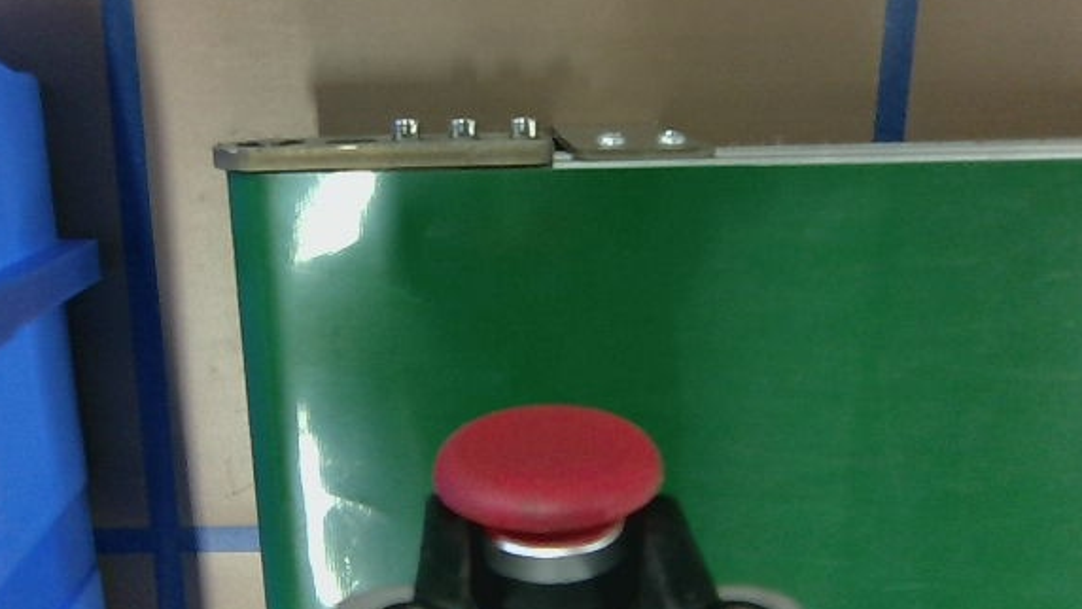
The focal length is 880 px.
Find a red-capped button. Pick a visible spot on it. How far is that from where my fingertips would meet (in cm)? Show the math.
Where the fingertips would meet: at (564, 546), depth: about 16.0 cm
Red-capped button: at (553, 473), depth: about 13.6 cm
Ahead = object depth - fingertip depth = 13.6 - 16.0 = -2.4 cm
Right of the fingertips: about -0.4 cm
Down from the fingertips: about -2.0 cm
Straight-line distance = sqrt(ahead^2 + right^2 + down^2) = sqrt((-2.4)^2 + (-0.4)^2 + (-2.0)^2) = 3.1 cm
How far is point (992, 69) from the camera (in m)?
0.27
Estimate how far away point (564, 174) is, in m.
0.21
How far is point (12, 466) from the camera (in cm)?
24.6
